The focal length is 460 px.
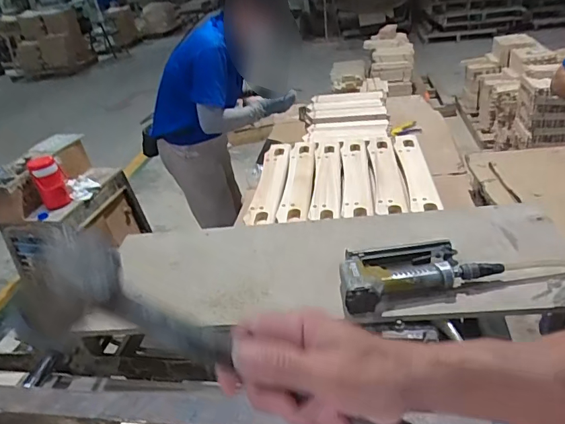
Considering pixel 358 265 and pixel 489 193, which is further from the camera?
pixel 489 193

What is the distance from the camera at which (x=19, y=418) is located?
26.54 inches

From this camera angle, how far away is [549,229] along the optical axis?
0.809 m

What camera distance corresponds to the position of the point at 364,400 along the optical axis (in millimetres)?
299

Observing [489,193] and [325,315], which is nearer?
[325,315]

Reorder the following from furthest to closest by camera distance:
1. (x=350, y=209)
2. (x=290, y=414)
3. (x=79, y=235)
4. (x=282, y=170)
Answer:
(x=79, y=235) → (x=282, y=170) → (x=350, y=209) → (x=290, y=414)

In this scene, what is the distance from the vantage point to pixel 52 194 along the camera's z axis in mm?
2098

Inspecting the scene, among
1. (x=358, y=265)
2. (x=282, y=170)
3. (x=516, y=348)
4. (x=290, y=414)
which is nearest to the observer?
(x=290, y=414)

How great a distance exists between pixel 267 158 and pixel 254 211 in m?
0.379

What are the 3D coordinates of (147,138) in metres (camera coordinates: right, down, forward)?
(-0.558, -0.302, 1.907)

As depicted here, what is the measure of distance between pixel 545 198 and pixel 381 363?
0.974 m

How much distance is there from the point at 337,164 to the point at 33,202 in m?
1.511

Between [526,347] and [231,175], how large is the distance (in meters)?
1.671

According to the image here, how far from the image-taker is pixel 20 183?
201.8cm

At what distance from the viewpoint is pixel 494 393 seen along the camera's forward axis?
33.7 centimetres

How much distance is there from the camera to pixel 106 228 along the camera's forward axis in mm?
2242

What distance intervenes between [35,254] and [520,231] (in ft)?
6.699

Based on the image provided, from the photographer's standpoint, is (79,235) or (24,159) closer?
(79,235)

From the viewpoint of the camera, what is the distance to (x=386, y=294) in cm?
70.3

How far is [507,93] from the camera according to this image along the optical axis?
2498 millimetres

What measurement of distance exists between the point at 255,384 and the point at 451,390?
141 mm

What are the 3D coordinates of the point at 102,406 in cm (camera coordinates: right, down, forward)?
(-25.9, 27.9, 66.3)

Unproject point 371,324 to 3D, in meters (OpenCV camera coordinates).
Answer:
(0.135, 0.169, 0.695)
